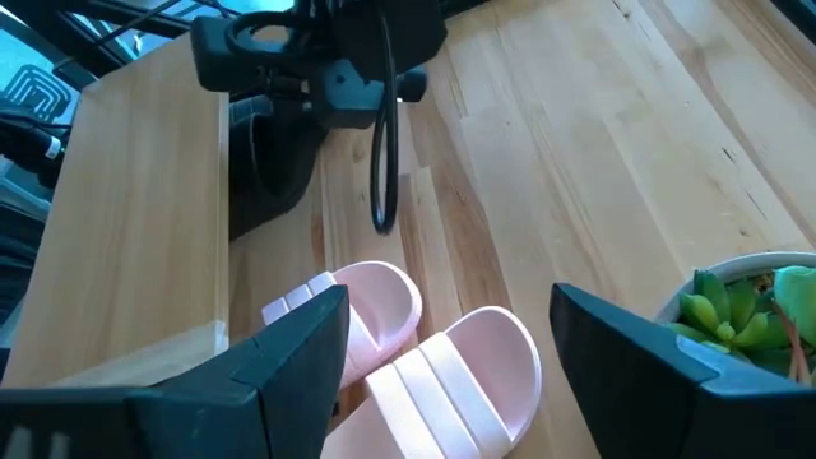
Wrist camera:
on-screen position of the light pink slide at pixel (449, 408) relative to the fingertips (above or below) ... Below.
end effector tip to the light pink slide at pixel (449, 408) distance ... 20.8 cm.
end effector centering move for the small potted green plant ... Right 14.0 cm; down 4.4 cm.
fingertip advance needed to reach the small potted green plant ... 6.9 cm.
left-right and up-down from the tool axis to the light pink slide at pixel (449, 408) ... Right 1.2 cm; down 16.2 cm.
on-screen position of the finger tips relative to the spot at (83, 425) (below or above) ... Above.
